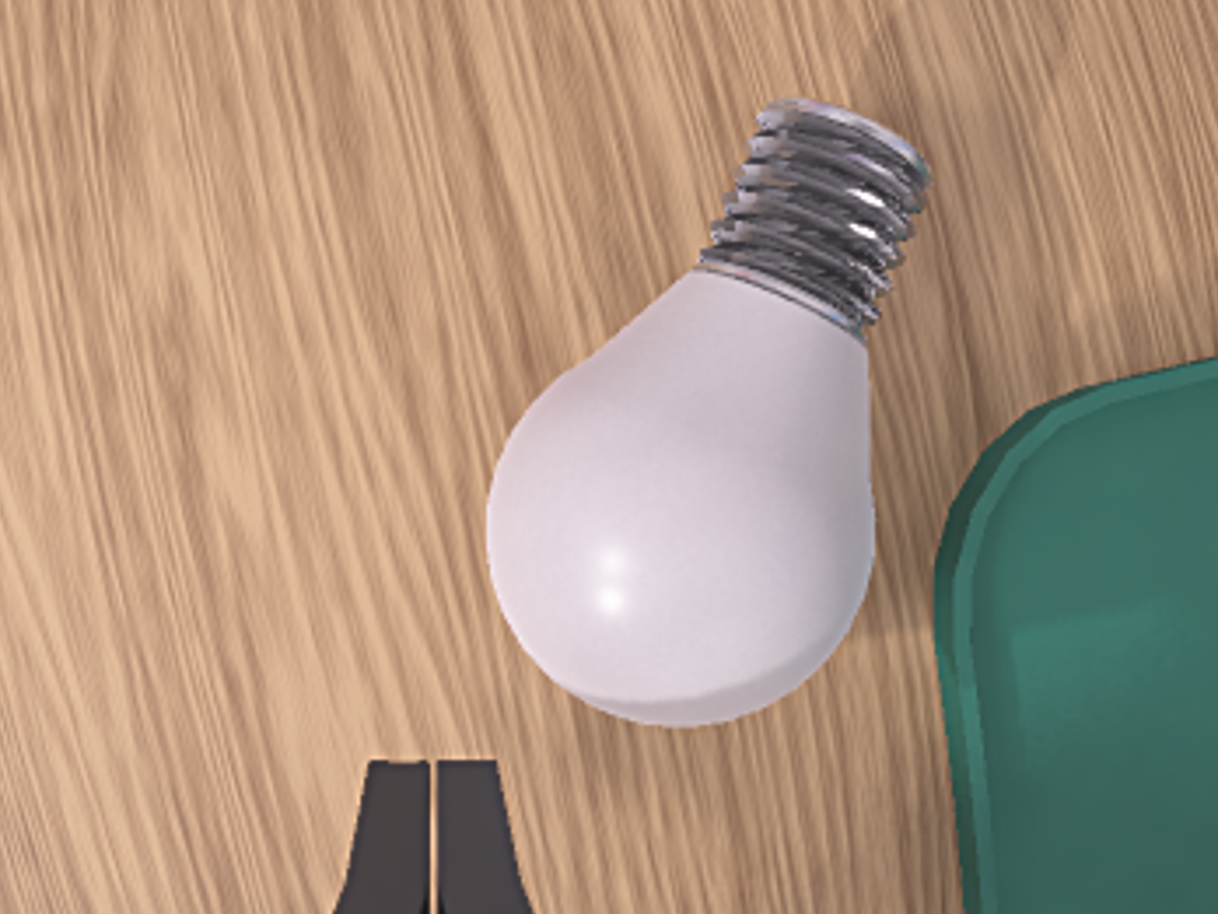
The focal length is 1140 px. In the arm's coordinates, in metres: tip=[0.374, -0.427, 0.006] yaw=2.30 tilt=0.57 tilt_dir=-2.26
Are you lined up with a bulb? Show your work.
Bulb: at (719, 446)
Spot straight below the gripper: (452, 751)
Error right in the picture ≈ 0.033 m
Error up in the picture ≈ 0.048 m
Picture right, in the arm's axes = (cos(yaw), sin(yaw)) = (cos(2.30), sin(2.30)) = (-0.666, 0.746)
Picture up, in the arm's axes = (-sin(yaw), cos(yaw)) = (-0.746, -0.666)
Move = error right × picture right + error up × picture up = 0.033 × (-0.666, 0.746) + 0.048 × (-0.746, -0.666) = (-0.058, -0.007) m
New position = tip + move = (0.374, -0.427) + (-0.058, -0.007) = (0.316, -0.434) m
Length of the move = √((-0.058)² + (-0.007)²) = 0.058 m
Lined up (within 0.02 m)? 0.058 ≥ 0.02, so no
